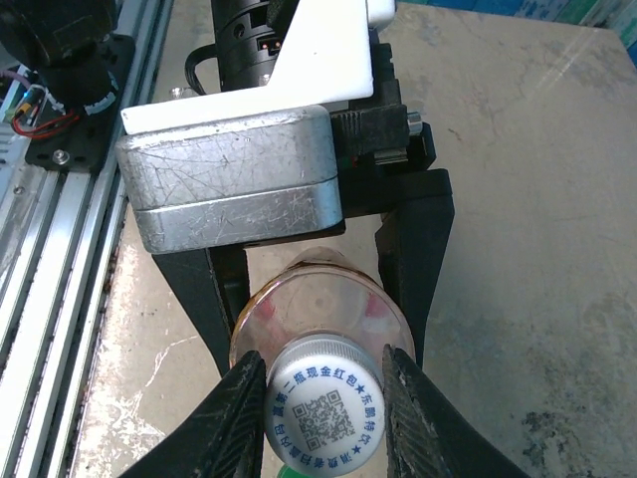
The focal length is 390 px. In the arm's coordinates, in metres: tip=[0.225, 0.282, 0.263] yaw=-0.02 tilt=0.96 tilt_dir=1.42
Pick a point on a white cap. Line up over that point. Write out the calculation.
White cap: pixel (323, 422)
Spot straight below the gripper: (324, 369)
Error right in the picture ≈ -0.001 m
Error up in the picture ≈ -0.012 m
Picture right, in the arm's axes = (cos(yaw), sin(yaw)) = (cos(-0.02), sin(-0.02)) = (1.000, -0.020)
Picture up, in the arm's axes = (-sin(yaw), cos(yaw)) = (0.020, 1.000)
Move = error right × picture right + error up × picture up = -0.001 × (1.000, -0.020) + (-0.012) × (0.020, 1.000) = (-0.001, -0.012) m
Target = tip + move = (0.225, 0.282) + (-0.001, -0.012) = (0.224, 0.270) m
Length of the move = √((-0.001)² + (-0.012)²) = 0.012 m
Lined up before moving (within 0.02 m)? 0.012 < 0.02, so yes
